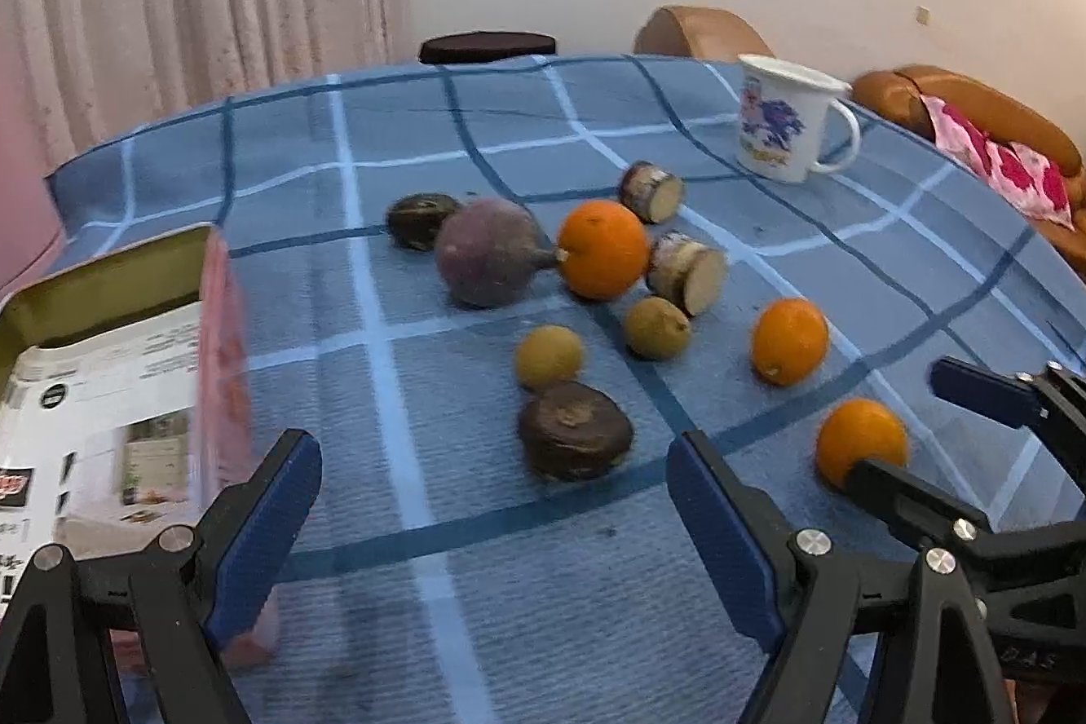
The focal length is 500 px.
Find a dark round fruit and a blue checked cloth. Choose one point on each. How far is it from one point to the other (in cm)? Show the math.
Dark round fruit: at (574, 431), depth ≈ 15.2 cm
Blue checked cloth: at (487, 630), depth ≈ 12.1 cm
Difference across the image ≈ 6.0 cm
Depth difference = 15.2 − 12.1 = 3.1 cm
Total distance = √(difference across the image² + depth difference²) = √(6.0² + 3.1²) = 6.8 cm
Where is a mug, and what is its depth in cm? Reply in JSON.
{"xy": [787, 100], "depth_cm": 32.9}
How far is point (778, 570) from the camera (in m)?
0.063
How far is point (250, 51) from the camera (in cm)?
127.8
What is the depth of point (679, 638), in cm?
11.4
